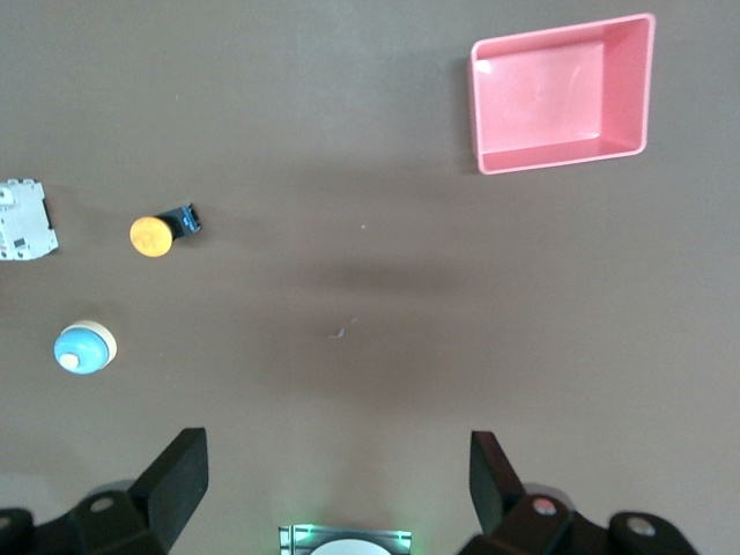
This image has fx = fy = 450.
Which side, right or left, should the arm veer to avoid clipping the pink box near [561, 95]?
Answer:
Left
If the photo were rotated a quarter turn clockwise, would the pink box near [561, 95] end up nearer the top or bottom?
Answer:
Bottom
